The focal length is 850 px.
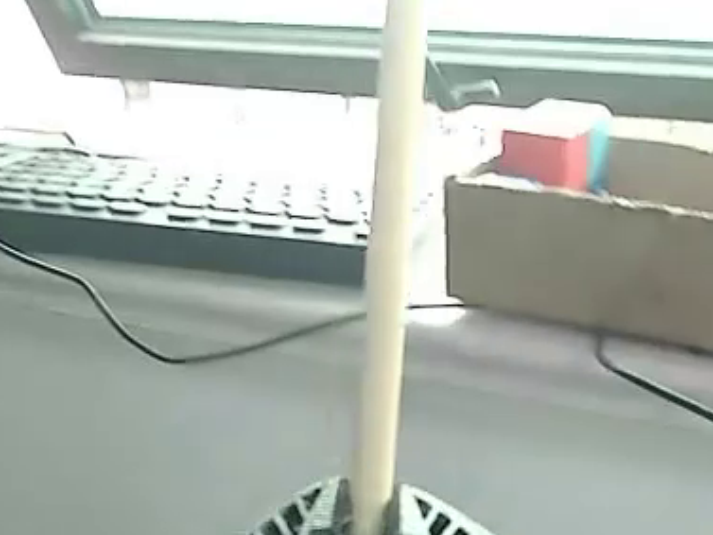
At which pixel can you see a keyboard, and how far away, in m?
[78, 199], 0.423 m

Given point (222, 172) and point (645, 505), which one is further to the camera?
point (222, 172)

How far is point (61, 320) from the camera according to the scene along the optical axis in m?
0.465

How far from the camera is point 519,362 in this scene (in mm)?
332

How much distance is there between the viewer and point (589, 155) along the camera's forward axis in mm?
386

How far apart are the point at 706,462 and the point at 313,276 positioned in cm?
18.4

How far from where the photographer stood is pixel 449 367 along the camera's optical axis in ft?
1.149

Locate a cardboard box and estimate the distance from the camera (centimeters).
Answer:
(700, 256), 29.4 centimeters

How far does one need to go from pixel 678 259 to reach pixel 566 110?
0.126 meters

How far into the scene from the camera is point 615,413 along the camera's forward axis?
1.072ft

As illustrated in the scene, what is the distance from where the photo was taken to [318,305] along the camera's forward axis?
14.49 inches

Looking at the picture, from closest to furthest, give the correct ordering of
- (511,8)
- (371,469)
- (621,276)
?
(371,469)
(621,276)
(511,8)

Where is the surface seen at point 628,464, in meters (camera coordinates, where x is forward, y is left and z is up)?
(0.351, -0.116, -0.083)

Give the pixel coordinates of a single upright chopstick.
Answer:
[394, 171]

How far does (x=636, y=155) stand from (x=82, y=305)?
10.85 inches

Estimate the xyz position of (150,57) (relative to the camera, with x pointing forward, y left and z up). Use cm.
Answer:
(85.0, 19.4, 19.7)

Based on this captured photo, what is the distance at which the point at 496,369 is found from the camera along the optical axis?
0.340 m

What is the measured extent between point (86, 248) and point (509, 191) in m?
0.208

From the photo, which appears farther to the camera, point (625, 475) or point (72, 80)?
point (72, 80)

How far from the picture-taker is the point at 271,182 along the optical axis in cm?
46.3
